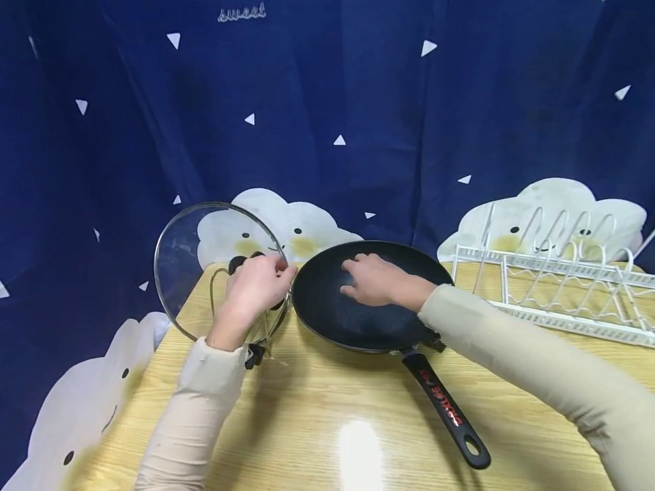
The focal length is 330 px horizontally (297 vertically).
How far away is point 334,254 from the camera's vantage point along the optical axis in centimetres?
74.9

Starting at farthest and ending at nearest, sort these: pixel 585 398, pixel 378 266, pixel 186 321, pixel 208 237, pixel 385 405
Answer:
pixel 208 237 > pixel 186 321 > pixel 385 405 > pixel 378 266 > pixel 585 398

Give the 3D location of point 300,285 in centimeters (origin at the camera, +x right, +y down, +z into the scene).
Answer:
(-6.1, 9.8, 72.6)

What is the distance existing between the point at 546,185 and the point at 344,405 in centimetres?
59.0

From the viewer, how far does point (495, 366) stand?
34.6 cm

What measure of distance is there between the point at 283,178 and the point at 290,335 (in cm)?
36.3

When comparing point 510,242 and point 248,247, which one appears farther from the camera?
point 248,247

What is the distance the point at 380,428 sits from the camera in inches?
19.42

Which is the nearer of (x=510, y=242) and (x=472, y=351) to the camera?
(x=472, y=351)

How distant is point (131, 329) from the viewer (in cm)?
55.1

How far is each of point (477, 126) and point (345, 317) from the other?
1.507 ft

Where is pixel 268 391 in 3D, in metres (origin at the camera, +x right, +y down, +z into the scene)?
(-0.101, 0.277, 0.555)

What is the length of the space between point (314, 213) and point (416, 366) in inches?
16.58

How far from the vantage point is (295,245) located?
0.813 metres

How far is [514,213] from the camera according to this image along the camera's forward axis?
0.710m

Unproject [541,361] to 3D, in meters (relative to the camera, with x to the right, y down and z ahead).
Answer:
(0.200, 0.121, 0.313)

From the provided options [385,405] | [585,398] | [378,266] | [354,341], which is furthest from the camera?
[354,341]

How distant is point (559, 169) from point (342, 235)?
442mm

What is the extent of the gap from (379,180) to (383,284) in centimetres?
32.9

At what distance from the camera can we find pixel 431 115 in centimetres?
56.9

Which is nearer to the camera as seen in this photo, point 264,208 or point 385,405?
point 385,405

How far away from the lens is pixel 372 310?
25.81 inches

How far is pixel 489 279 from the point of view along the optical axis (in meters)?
0.730
